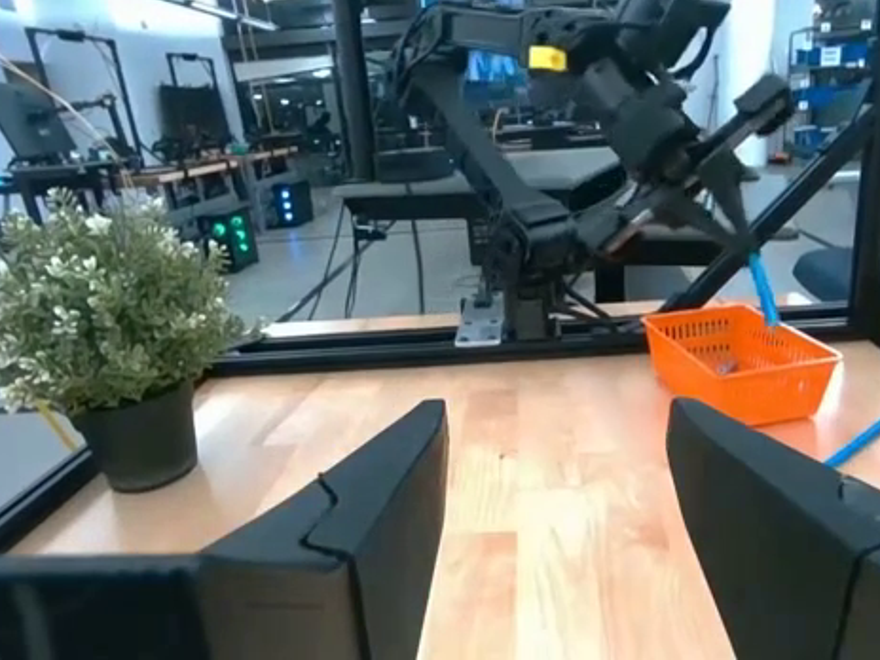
Would shifting the blue pen at (863, 440) to the right, in the camera's view, reduce its clearance from the potted plant at (109, 325)? Answer: no
When a scanner sweeps this picture from top to bottom, does it reach the potted plant at (109, 325) later than the blue pen at (863, 440)? Answer: no
If the arm must stay on the far side of the potted plant at (109, 325) from the blue pen at (863, 440), which side of the potted plant at (109, 325) should it be on, left or right? Answer: left
